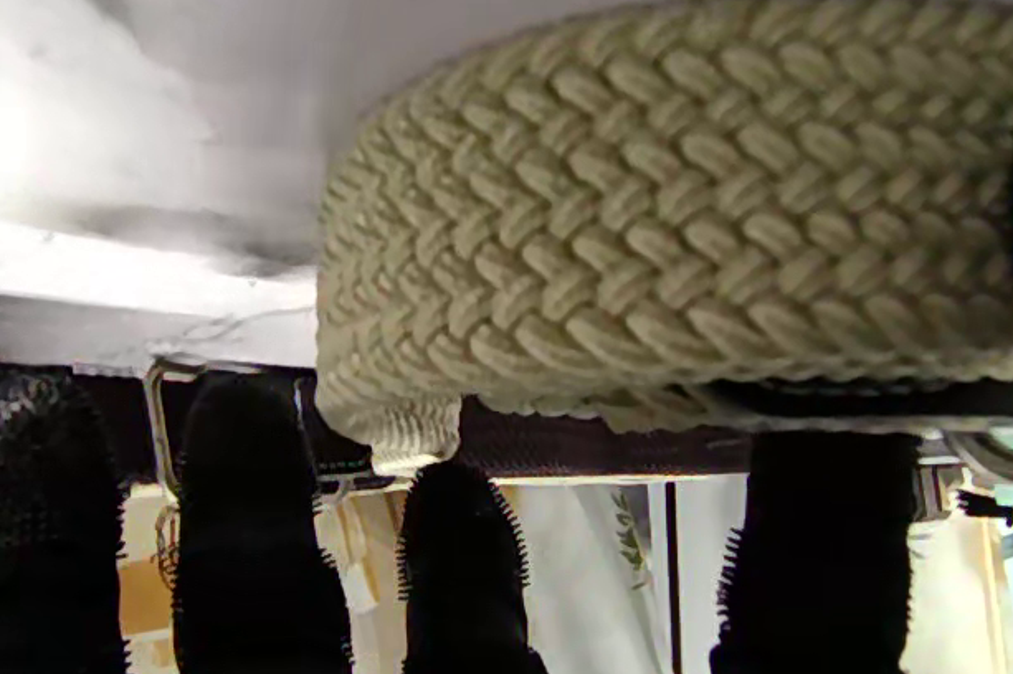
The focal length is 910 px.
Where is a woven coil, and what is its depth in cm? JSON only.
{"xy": [670, 200], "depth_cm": 7.2}
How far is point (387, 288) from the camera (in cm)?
8.4
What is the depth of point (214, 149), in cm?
10.6
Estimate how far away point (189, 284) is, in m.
0.168
